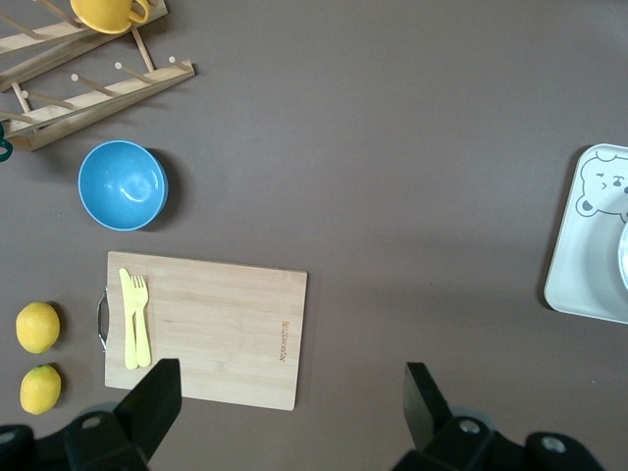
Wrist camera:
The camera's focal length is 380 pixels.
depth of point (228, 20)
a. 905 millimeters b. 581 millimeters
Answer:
b
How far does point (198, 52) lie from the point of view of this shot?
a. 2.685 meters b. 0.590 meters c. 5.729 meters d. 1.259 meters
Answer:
b
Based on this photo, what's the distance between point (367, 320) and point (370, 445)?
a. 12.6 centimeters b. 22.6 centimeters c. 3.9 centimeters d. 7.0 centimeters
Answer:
b
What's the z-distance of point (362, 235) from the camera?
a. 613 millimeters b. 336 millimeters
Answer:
a
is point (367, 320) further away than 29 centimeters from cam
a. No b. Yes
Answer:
b
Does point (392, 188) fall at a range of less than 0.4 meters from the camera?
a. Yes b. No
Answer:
b
